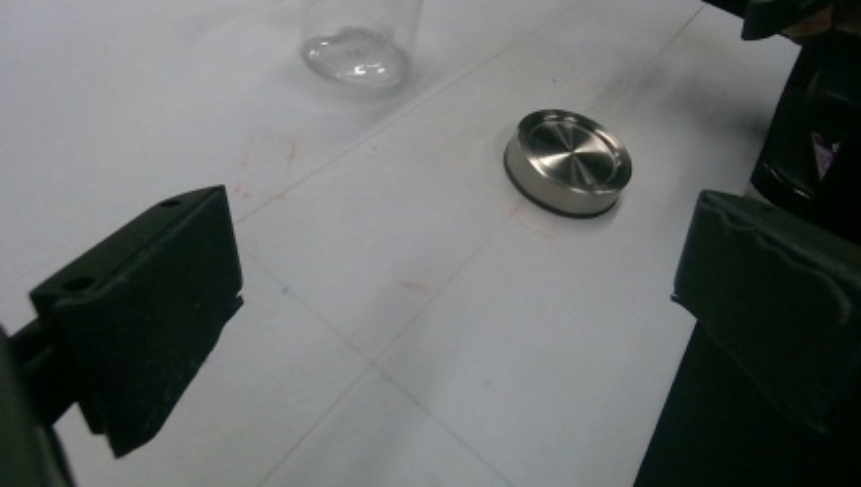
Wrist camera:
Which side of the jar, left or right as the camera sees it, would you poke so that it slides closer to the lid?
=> Left.
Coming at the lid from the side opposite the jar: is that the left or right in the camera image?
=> Right.
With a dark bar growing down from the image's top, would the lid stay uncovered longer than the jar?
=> Yes.
